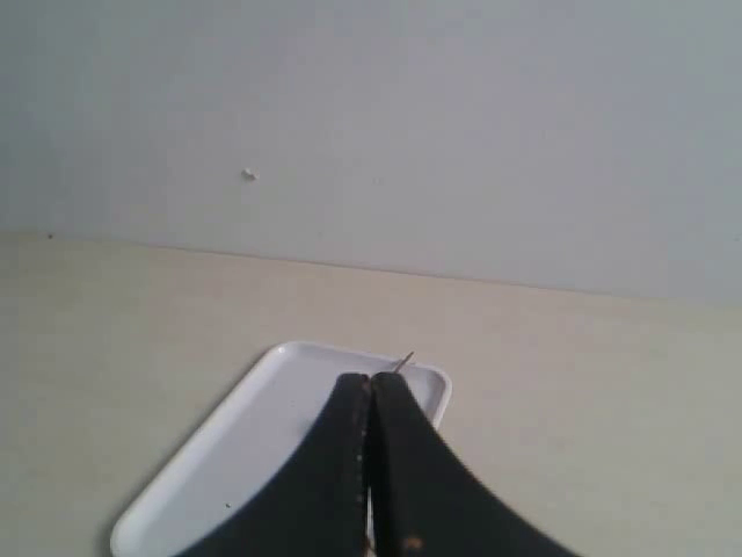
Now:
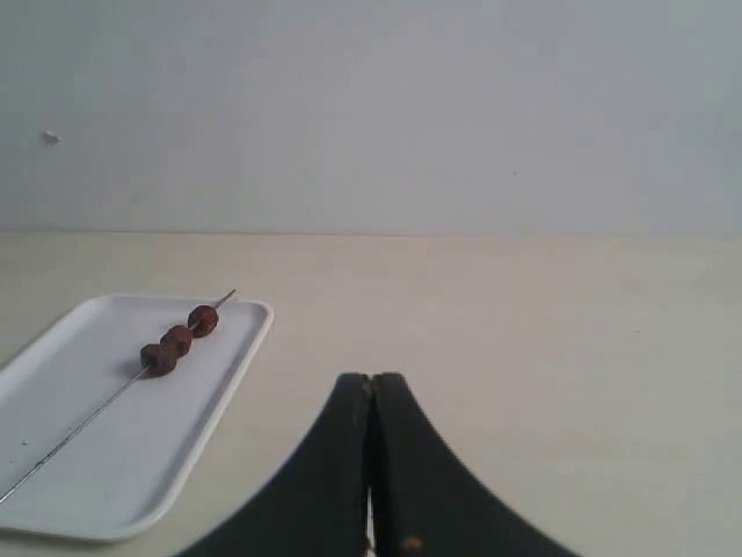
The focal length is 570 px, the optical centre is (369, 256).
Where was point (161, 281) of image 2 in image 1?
[341, 326]
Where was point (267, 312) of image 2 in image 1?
[444, 382]
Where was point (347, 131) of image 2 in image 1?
[537, 183]
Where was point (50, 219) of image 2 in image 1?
[243, 245]
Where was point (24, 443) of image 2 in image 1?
[227, 505]
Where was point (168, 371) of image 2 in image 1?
hidden
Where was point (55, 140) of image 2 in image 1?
[252, 178]
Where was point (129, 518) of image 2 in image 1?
out of view
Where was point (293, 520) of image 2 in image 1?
on the gripper
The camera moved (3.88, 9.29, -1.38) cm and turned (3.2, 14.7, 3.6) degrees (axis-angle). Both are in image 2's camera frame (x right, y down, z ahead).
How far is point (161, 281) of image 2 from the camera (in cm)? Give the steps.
Match in image 1: (341, 326)
Lens distortion: small
Without the rotation = (341, 326) rotated by (-3.2, -14.7, -3.6) degrees = (194, 369)
Parallax in y = 369 - 281 = 88 px
Pixels from centre = 369 - 256 = 113 px
Depth = (focal length × move down - pixels from centre × move ahead) / parallax = (570 × 9.29 - 113 × (-1.38)) / 88 = (5295.3 - (-155.94)) / 88 = 5451.24 / 88 = 61.9 cm
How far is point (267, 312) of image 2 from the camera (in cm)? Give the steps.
Match in image 1: (444, 382)
Lens distortion: small
Without the rotation = (444, 382) rotated by (-3.2, -14.7, -3.6) degrees = (306, 415)
Parallax in y = 415 - 312 = 103 px
Pixels from centre = 415 - 256 = 159 px
Depth = (focal length × move down - pixels from centre × move ahead) / parallax = (570 × 9.29 - 159 × (-1.38)) / 103 = (5295.3 - (-219.42)) / 103 = 5514.72 / 103 = 53.5 cm
